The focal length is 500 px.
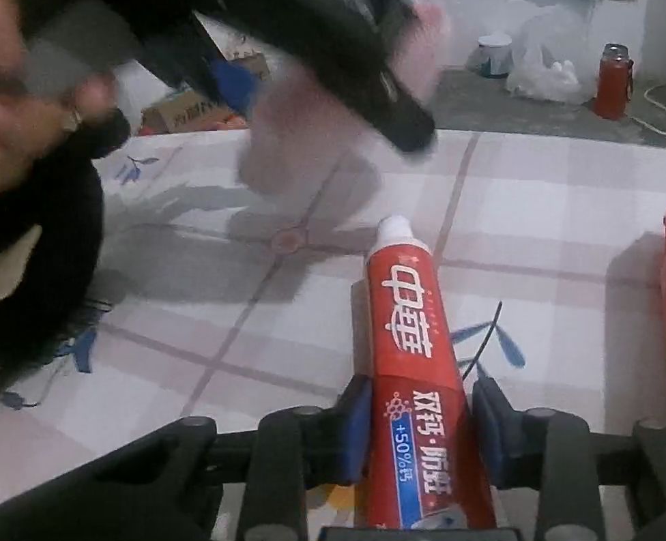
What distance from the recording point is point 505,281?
20.7 cm

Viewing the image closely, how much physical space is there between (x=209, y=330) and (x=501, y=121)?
3.892 feet

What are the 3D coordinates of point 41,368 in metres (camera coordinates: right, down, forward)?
(-0.152, 0.049, 0.226)

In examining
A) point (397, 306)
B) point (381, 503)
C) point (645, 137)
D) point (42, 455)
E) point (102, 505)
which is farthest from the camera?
point (645, 137)

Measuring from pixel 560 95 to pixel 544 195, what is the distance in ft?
3.924

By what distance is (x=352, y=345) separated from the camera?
19.7cm

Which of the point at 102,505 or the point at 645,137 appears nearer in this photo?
the point at 102,505

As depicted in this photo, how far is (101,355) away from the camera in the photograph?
22.4 centimetres

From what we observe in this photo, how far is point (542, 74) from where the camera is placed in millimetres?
1240

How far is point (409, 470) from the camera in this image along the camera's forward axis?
0.109 metres

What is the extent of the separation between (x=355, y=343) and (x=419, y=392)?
2.94 inches

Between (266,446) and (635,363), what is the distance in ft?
0.482

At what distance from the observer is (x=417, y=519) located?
10.0 cm

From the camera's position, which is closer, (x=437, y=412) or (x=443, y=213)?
(x=437, y=412)

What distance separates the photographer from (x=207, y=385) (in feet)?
0.657

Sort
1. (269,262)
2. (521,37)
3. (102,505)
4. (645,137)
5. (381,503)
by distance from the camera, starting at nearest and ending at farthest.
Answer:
1. (102,505)
2. (381,503)
3. (269,262)
4. (645,137)
5. (521,37)

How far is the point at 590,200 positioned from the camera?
23.3 cm

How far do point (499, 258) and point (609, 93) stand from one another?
3.861ft

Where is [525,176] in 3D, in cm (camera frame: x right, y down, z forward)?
(10.4, -5.2, 25.8)

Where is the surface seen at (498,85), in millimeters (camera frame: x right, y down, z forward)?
(478, -555, 1373)

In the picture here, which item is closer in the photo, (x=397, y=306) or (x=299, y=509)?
(x=299, y=509)

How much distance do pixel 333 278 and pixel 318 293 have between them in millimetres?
10

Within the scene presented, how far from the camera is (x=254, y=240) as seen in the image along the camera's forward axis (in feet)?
0.844
